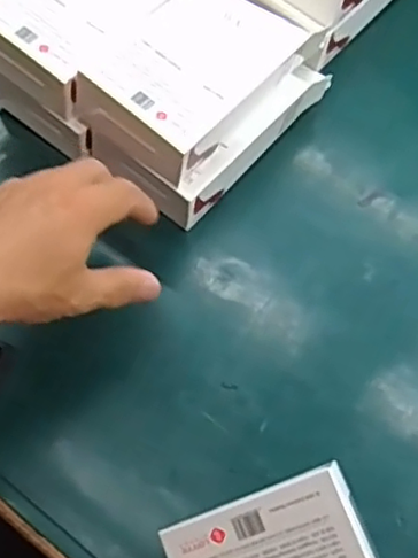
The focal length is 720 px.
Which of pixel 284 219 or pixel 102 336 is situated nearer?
pixel 102 336

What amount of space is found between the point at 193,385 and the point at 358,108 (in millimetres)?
275

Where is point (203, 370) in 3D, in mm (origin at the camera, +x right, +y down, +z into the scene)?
(-4, 61, 477)

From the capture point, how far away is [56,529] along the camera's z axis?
0.414 metres

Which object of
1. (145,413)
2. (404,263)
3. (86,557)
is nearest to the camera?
(86,557)

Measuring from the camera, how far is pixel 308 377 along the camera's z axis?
18.87 inches

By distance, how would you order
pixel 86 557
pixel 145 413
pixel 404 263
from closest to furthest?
pixel 86 557 < pixel 145 413 < pixel 404 263

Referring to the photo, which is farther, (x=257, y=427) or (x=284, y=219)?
(x=284, y=219)

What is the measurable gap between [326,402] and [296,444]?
0.036 metres

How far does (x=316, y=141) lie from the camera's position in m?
0.580

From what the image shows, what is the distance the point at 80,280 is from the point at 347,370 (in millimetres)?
193

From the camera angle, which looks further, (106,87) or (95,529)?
(106,87)

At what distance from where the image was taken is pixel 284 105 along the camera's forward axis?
0.538 m

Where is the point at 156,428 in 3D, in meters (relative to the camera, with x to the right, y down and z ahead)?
(-0.034, 0.097, 0.456)

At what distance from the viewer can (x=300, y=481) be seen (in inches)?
13.67

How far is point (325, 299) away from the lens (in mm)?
512

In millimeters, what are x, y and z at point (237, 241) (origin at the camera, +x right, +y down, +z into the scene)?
(20, -26, 531)

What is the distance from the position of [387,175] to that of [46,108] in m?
0.261

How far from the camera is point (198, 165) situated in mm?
508

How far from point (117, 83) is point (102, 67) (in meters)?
0.018

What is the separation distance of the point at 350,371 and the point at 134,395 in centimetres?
14.5

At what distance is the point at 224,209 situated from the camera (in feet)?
1.785

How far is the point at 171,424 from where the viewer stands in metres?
0.458
